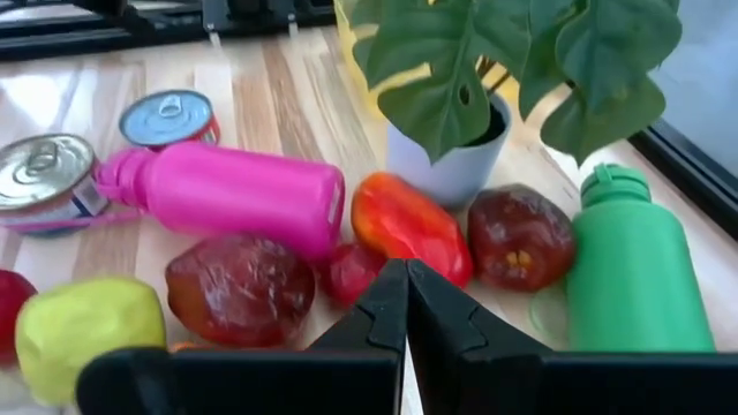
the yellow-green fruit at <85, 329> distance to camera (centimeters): 19.5
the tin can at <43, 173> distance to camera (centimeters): 29.4
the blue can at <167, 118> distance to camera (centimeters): 36.4
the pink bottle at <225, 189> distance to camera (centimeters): 26.4
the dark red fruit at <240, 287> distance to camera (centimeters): 21.9
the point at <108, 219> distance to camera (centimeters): 31.8
